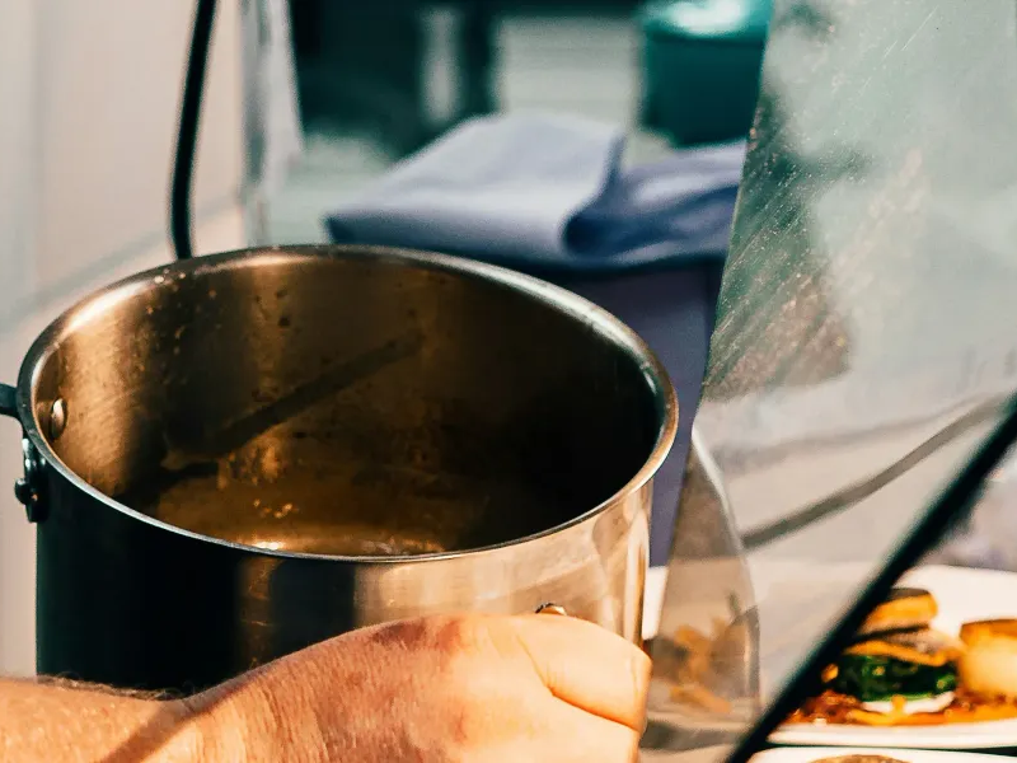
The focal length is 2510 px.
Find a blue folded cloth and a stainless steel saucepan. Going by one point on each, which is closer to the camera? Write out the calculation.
Blue folded cloth: at (548, 199), depth ~ 143.8 cm
Stainless steel saucepan: at (309, 452), depth ~ 93.1 cm
Comparison: 93.1 < 143.8
Answer: stainless steel saucepan
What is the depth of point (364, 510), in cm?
94.4
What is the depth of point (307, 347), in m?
0.91
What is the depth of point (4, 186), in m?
1.42
